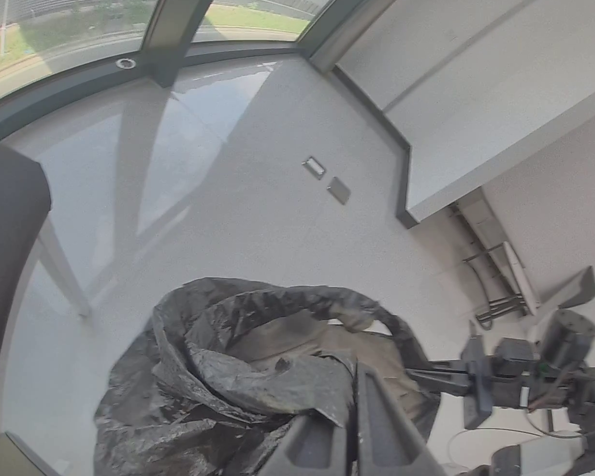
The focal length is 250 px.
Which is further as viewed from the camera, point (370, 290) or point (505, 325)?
point (505, 325)

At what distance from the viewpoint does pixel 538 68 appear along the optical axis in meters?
1.08

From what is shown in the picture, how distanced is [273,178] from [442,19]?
2.08m

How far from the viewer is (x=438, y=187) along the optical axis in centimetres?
129.9

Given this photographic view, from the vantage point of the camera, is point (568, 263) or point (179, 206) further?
point (568, 263)

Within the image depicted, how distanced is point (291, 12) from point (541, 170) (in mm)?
2559

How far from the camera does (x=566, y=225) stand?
1.75 metres

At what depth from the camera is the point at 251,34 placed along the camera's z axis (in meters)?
1.26

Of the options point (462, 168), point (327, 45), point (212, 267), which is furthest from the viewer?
point (327, 45)

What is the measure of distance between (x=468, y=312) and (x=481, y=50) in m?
2.22

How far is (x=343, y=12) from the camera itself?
4.966ft

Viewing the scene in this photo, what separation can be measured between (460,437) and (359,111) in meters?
2.46

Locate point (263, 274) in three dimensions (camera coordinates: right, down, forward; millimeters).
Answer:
(-105, 113, 774)

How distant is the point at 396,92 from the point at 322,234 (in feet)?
6.11

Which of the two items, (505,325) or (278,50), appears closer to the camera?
(278,50)

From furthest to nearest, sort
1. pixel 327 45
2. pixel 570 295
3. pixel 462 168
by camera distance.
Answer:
pixel 570 295 → pixel 327 45 → pixel 462 168

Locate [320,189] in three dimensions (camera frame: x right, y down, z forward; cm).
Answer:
(10.2, -22.5, 114.4)

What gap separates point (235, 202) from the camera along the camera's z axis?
2.731 ft

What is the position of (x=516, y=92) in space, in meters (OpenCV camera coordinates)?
(1.496, -1.065, 1.179)

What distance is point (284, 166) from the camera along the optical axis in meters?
1.07

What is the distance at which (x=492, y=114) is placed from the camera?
1.30 metres

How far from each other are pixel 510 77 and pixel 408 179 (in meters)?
1.36

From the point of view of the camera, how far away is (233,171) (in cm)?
88.5
